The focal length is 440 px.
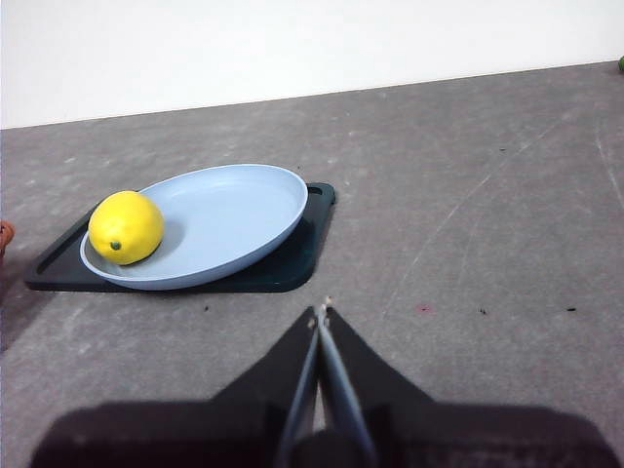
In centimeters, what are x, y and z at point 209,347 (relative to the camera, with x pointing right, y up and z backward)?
(-7.5, -7.8, -29.8)

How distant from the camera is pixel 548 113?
0.533 metres

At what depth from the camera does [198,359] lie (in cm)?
28.9

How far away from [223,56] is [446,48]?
1.196 ft

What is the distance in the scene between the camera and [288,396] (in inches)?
3.18

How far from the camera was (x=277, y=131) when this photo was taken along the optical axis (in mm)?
637

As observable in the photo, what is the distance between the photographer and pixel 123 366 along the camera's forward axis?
295 millimetres

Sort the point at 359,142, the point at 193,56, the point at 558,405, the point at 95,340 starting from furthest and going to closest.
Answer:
the point at 193,56 > the point at 359,142 > the point at 95,340 > the point at 558,405

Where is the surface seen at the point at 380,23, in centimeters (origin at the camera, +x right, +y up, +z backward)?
(9.4, 32.3, -68.3)

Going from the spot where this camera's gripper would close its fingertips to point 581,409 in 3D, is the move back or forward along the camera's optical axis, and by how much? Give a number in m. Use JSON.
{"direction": "forward", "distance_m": 0.097}

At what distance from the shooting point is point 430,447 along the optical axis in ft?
0.172

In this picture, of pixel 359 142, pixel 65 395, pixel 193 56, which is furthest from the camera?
pixel 193 56

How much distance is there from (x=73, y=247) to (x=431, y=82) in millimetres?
568

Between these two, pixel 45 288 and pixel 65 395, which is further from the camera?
pixel 45 288

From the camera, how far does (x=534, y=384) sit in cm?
23.5

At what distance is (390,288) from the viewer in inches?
12.51

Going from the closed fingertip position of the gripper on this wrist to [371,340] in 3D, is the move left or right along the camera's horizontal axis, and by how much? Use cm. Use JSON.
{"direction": "right", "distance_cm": 3.2}

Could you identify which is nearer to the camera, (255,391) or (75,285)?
(255,391)

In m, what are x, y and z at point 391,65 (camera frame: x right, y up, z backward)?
(0.116, 0.272, -0.717)

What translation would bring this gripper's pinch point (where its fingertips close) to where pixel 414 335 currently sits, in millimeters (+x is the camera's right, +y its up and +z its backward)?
(59, -35, -154)

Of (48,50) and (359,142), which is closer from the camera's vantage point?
(359,142)

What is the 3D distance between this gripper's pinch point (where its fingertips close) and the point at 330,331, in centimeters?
1.4

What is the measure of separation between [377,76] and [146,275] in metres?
0.528

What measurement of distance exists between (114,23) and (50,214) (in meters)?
0.400

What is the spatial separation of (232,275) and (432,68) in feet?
1.750

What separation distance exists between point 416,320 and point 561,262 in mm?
114

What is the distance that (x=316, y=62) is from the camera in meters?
0.731
